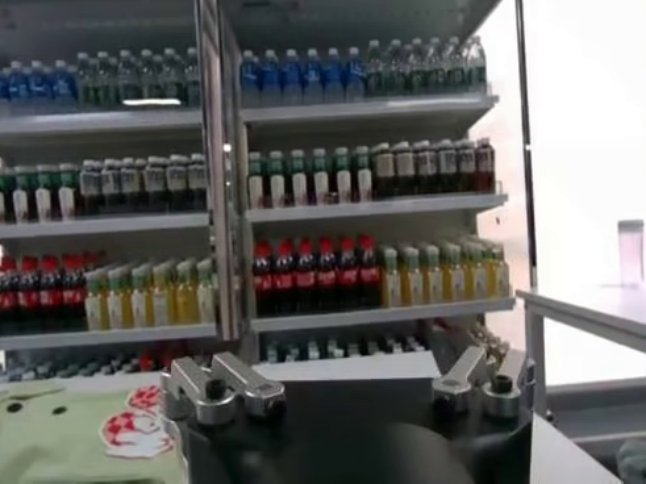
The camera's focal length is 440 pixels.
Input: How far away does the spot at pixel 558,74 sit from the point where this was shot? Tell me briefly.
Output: The depth is 6.6 feet.
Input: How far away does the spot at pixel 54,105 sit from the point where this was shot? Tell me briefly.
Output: The depth is 4.8 feet.
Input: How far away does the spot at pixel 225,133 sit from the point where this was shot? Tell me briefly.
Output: The depth is 4.4 feet.
